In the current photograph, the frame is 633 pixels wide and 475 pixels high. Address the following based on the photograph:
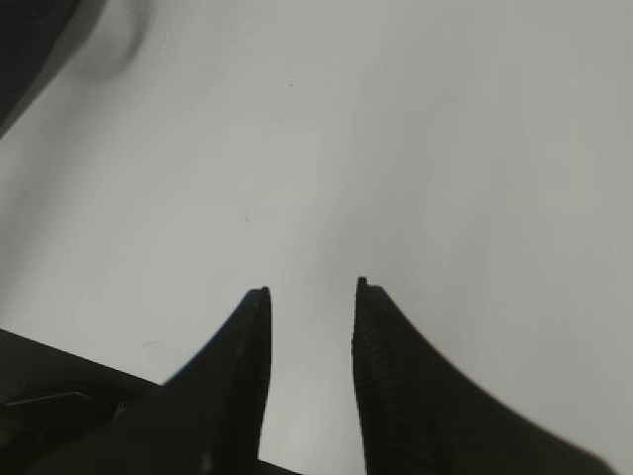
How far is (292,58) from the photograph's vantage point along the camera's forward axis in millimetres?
455

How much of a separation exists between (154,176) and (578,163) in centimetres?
37.0

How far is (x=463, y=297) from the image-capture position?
0.394 m

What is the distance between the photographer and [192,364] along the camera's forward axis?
0.084 metres

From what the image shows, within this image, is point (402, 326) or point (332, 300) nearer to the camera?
point (402, 326)

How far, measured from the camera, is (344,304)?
389 millimetres

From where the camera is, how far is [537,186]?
42.6 centimetres

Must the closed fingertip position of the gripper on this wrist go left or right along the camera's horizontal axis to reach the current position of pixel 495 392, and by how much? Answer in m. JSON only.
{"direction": "right", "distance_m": 0.135}

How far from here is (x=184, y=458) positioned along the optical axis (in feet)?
0.192

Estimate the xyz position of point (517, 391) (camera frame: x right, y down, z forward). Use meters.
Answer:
(0.152, 0.131, 0.373)

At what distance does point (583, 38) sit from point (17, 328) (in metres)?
0.560

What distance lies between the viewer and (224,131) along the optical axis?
43.0cm

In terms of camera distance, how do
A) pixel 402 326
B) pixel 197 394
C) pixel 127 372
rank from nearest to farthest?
1. pixel 197 394
2. pixel 402 326
3. pixel 127 372

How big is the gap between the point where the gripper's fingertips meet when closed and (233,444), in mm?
53

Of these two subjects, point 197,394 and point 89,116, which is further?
point 89,116

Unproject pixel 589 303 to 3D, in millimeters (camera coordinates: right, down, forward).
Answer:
(219, 68, 396)

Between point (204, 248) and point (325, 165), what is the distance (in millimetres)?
126

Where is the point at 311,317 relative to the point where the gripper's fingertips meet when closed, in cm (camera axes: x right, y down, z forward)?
(-0.5, 5.2, 26.4)

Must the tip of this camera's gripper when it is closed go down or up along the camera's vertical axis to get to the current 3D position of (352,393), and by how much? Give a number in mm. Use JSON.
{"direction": "down", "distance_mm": 106}

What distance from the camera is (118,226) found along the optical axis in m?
0.401

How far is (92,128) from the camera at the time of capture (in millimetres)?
426

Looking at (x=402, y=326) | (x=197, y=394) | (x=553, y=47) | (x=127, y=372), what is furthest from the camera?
(x=553, y=47)

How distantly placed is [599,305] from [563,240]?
5.8 centimetres

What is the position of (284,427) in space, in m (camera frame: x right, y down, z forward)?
(-0.025, 0.154, 0.360)

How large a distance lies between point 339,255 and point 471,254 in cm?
11.0

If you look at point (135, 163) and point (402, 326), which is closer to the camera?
point (402, 326)
